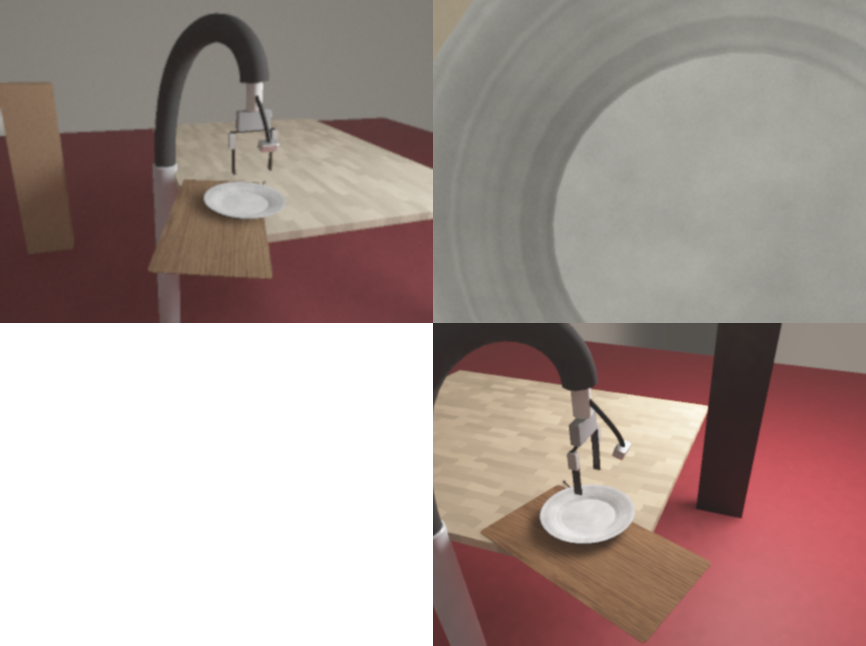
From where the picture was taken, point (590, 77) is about 184 mm away.
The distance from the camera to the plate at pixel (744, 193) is 196 mm.
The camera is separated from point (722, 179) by 195 mm.
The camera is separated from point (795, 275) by 203 mm.
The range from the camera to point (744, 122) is 189 mm.
